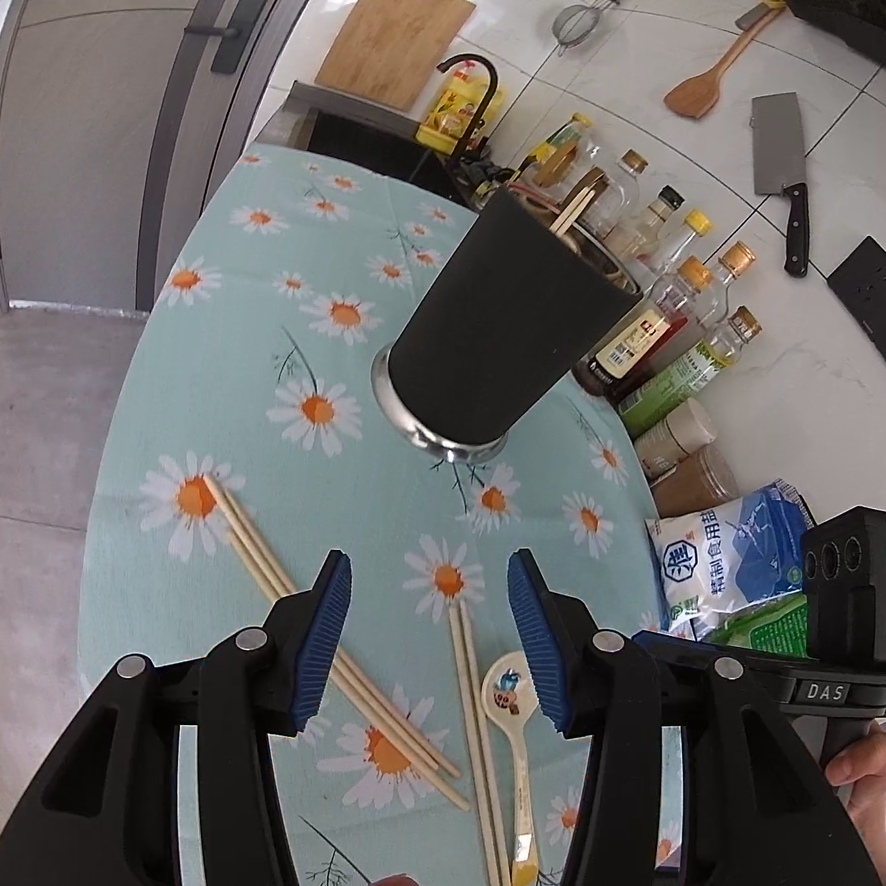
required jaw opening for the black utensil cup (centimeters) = 9.8
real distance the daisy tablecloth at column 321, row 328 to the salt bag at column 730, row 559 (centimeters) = 41.2
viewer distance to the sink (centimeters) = 80.4
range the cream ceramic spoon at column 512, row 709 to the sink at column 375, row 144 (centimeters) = 109.1
